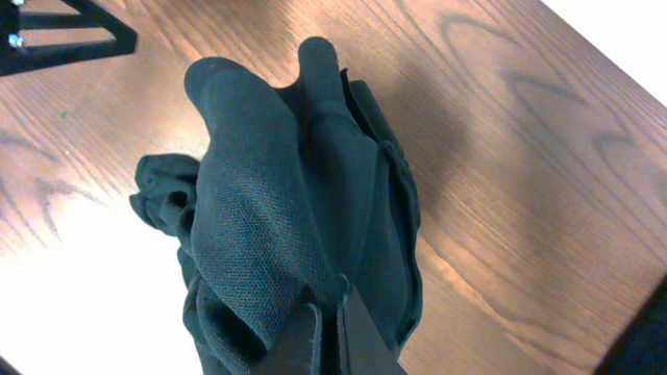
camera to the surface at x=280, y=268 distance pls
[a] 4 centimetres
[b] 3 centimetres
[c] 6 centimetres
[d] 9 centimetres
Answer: [d]
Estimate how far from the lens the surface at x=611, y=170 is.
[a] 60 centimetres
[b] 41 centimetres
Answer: [b]
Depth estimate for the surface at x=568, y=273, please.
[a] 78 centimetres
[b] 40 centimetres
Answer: [b]
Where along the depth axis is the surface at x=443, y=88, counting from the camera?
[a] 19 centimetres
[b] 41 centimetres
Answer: [b]
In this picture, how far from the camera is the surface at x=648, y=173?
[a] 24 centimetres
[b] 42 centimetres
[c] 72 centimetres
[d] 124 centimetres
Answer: [b]
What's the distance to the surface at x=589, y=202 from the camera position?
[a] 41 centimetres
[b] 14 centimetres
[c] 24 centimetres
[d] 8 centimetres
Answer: [a]
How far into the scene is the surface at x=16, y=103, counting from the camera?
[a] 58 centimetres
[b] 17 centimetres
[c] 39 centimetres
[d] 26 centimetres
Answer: [c]
